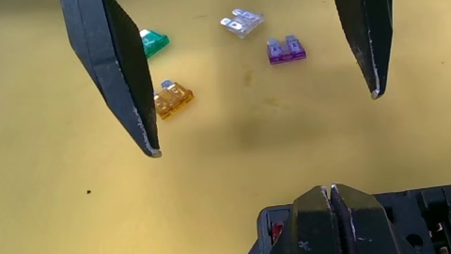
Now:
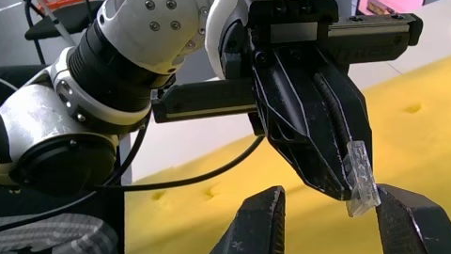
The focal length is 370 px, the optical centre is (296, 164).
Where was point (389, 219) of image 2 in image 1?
on the gripper
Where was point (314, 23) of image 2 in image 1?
out of view
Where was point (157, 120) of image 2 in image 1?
out of view
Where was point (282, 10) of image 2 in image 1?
moved
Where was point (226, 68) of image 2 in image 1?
moved
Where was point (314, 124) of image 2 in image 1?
moved
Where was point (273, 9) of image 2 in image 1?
out of view
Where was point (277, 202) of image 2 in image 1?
on the gripper
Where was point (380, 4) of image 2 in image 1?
out of view
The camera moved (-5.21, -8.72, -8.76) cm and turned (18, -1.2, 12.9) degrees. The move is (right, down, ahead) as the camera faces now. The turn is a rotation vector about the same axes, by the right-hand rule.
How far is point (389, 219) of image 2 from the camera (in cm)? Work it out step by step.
Match in image 1: it moves with the camera, so can't triangulate
Depth ≈ 9.2 cm
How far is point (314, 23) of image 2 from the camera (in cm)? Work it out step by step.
Match in image 1: out of view, so can't triangulate
Depth ≈ 14.4 cm
